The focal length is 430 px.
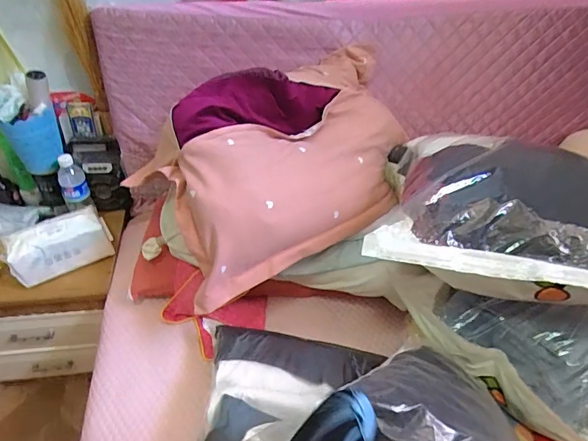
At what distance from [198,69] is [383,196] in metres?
0.518

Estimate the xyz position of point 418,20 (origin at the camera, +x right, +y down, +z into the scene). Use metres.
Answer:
(0.281, -0.453, 0.982)

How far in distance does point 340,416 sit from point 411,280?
1.426 ft

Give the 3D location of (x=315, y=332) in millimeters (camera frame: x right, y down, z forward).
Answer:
(47, 244, 935)

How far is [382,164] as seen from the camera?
3.169ft

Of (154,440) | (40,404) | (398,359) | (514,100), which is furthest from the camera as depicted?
(40,404)

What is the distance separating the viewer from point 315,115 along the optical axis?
93.9cm

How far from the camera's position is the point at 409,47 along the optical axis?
0.997 metres

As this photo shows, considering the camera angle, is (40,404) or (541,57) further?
(40,404)

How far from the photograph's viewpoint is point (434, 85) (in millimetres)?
1058

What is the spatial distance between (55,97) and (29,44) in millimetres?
132

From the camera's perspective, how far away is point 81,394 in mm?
1286

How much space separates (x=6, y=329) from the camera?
105.6cm

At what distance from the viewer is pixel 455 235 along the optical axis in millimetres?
619

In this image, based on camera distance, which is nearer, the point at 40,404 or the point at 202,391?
the point at 202,391

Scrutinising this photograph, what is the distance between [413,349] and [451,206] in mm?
256

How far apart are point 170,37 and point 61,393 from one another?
1.088 metres

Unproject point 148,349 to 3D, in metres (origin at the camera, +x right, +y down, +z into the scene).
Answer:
(-0.307, 0.272, 0.890)

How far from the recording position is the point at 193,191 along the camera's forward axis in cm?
77.0

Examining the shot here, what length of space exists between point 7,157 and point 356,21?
0.947 meters

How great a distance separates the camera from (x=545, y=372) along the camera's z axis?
688mm

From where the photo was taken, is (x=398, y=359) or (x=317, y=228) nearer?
(x=398, y=359)

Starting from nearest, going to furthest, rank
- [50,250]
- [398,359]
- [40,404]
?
[398,359]
[50,250]
[40,404]
